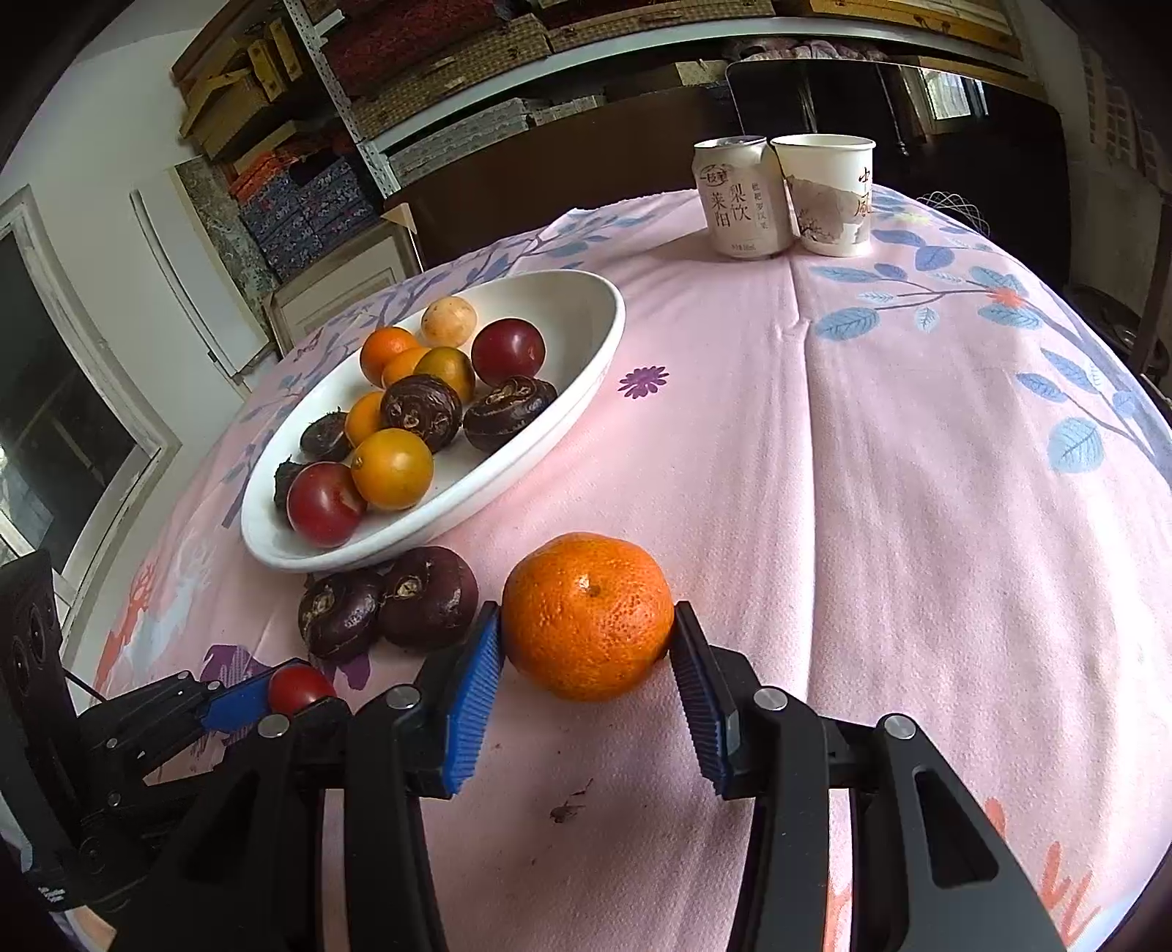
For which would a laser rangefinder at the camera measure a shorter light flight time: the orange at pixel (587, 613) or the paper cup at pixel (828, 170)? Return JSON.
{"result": "the orange"}

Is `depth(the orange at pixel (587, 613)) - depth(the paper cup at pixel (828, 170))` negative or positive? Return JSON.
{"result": "negative"}

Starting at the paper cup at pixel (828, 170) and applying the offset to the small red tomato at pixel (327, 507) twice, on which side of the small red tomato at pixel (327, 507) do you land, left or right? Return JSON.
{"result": "left"}

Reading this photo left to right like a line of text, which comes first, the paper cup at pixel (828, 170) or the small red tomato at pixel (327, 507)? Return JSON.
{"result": "the small red tomato"}

